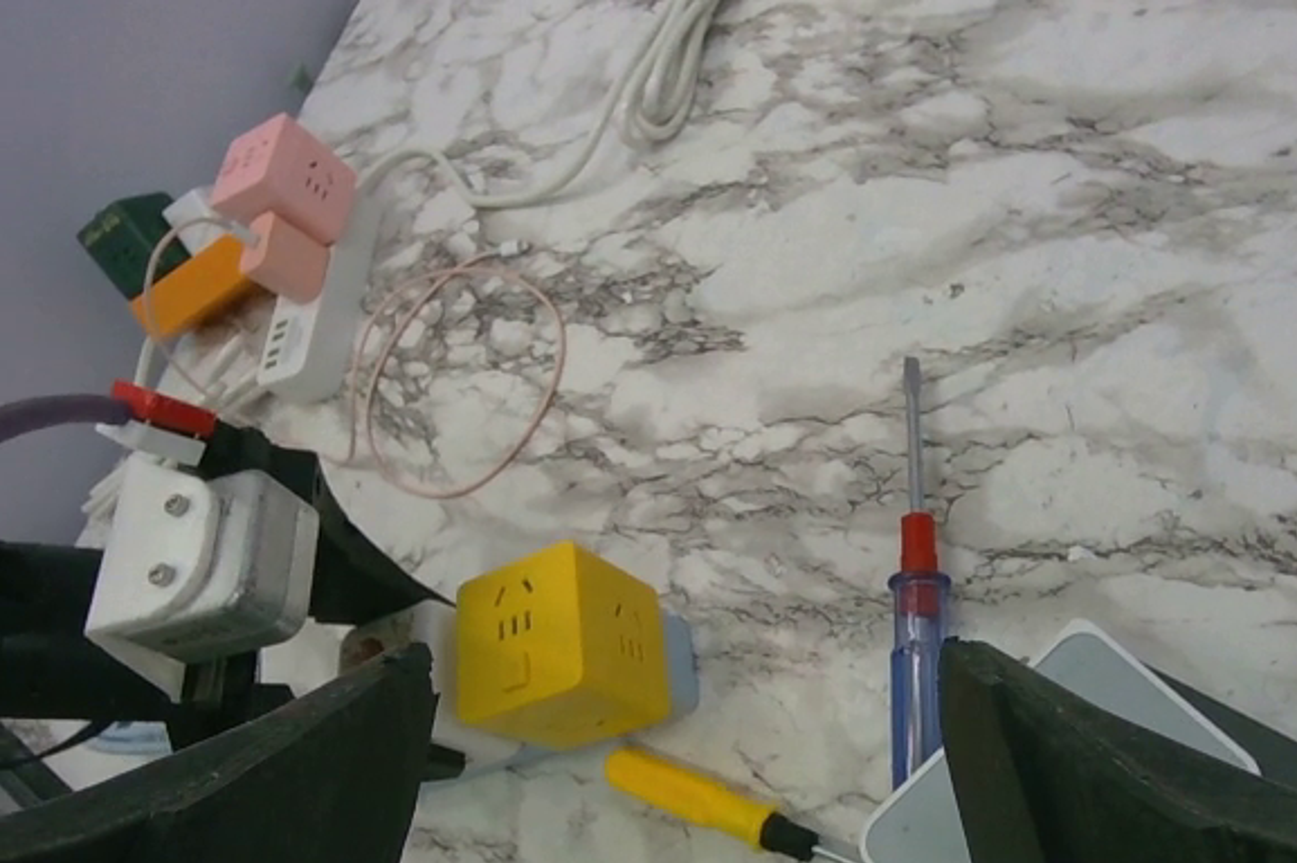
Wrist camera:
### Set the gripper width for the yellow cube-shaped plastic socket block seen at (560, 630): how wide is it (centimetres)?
around 7.9 cm

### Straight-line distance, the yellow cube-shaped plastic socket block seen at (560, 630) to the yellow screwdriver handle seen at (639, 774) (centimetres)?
around 8.4 cm

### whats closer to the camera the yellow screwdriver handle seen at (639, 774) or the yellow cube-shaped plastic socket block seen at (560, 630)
the yellow cube-shaped plastic socket block

